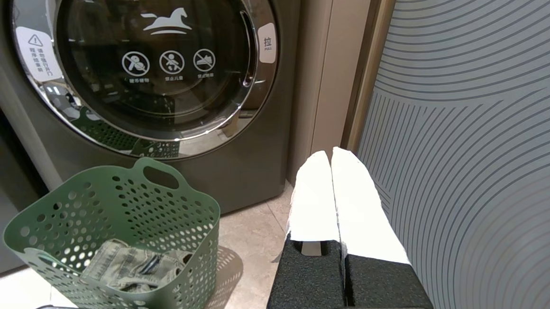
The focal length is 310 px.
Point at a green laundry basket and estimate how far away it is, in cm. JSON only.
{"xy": [108, 205], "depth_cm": 83.8}
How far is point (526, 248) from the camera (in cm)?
41.4
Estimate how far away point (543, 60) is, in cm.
34.6
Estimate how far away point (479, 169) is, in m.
0.447
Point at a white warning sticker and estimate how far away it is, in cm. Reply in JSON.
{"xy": [34, 41], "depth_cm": 57.9}
